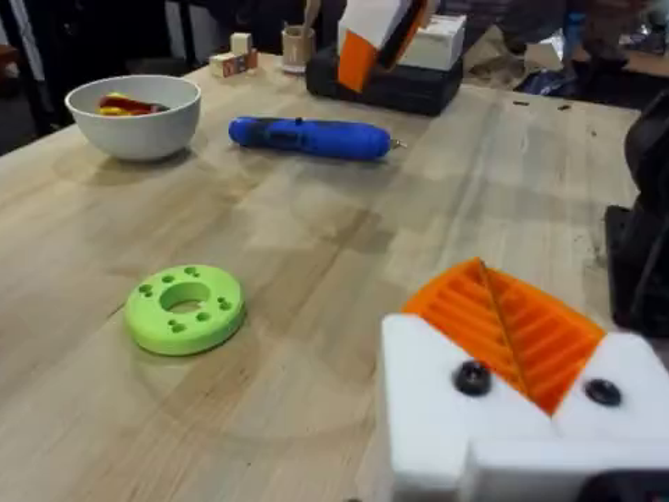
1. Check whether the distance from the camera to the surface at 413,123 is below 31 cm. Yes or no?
no
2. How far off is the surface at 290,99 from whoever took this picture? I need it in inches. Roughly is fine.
33 in
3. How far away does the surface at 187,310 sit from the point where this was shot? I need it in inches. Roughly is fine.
16 in
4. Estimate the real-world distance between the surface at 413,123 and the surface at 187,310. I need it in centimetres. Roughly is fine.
49 cm
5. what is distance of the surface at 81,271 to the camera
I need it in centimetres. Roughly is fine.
46 cm
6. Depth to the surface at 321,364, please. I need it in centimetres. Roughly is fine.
37 cm
